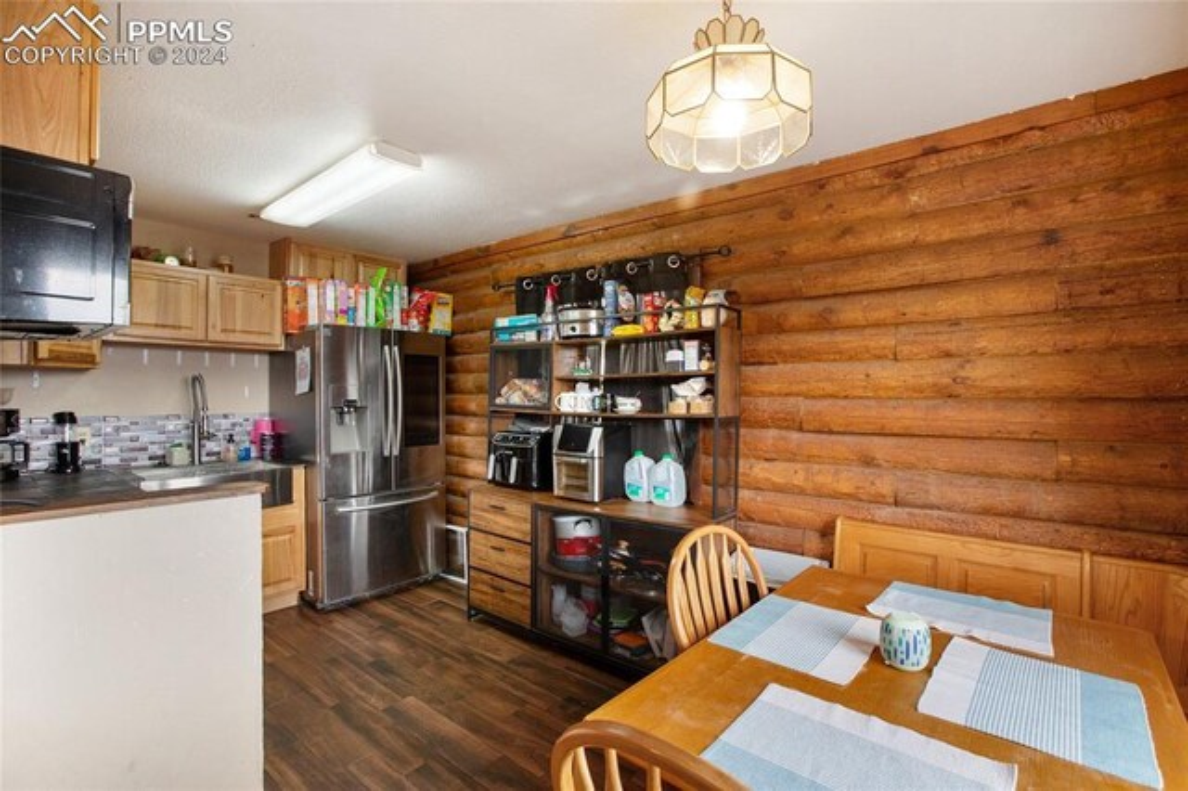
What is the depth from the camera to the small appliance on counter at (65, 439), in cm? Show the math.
Edge pixels: (66, 411), (67, 474)
Actual span across the line of sight ~ 35.7 cm
Span in pixels = sqrt((67 - 66)**2 + (474 - 411)**2) = 63 px
Focal length ~ 570 px
Depth = focal length * actual span / span in pixels = 570 * 35.7 / 63 = 323.0 cm
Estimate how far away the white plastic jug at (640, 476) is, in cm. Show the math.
Edge pixels: (640, 450), (635, 502)
Actual span across the line of sight ~ 28.6 cm
Span in pixels = sqrt((640 - 635)**2 + (502 - 450)**2) = 52 px
Depth = focal length * actual span / span in pixels = 570 * 28.6 / 52 = 313.5 cm
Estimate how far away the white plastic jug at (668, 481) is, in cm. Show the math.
Edge pixels: (668, 454), (668, 508)
Actual span across the line of sight ~ 28.0 cm
Span in pixels = 508 - 454 = 54 px
Depth = focal length * actual span / span in pixels = 570 * 28.0 / 54 = 295.6 cm
